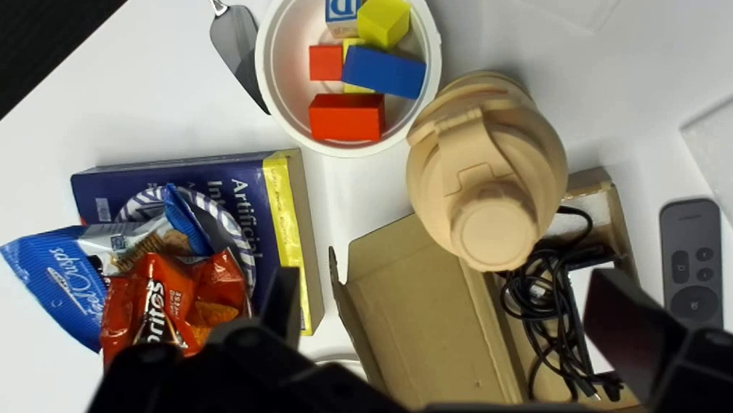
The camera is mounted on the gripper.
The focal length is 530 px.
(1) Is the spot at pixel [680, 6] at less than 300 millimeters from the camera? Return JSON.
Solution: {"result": false}
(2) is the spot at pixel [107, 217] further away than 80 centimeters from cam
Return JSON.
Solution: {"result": false}
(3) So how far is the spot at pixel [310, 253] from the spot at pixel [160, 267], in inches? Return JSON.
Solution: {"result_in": 5.9}
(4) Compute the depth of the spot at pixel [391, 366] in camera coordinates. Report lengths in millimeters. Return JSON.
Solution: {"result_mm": 466}
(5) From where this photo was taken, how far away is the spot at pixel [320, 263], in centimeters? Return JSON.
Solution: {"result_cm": 55.5}
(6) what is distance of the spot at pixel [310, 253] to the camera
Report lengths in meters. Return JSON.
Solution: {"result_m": 0.536}
